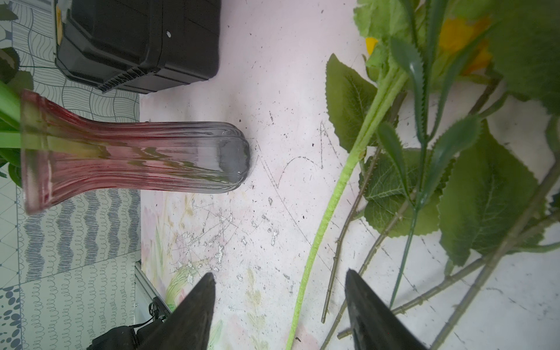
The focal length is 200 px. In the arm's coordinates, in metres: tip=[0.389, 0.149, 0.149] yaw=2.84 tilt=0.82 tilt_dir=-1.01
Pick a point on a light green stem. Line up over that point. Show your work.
Light green stem: at (330, 206)
Where the gripper would land: (362, 228)
Gap right in the picture ≈ -0.009 m
Gap up in the picture ≈ 0.026 m
Picture right, in the arm's axes = (cos(yaw), sin(yaw)) = (cos(2.84), sin(2.84)) = (-0.955, 0.297)
Picture up, in the arm's axes = (-sin(yaw), cos(yaw)) = (-0.297, -0.955)
Move = gap right × picture right + gap up × picture up = -0.009 × (-0.955, 0.297) + 0.026 × (-0.297, -0.955) = (0.001, -0.028) m
Goal = tip + move = (0.389, 0.149) + (0.001, -0.028) = (0.390, 0.121) m
Distance to move = √(0.001² + (-0.028)²) = 0.028 m
Already lined up (within 0.02 m)? 0.028 ≥ 0.02, so no
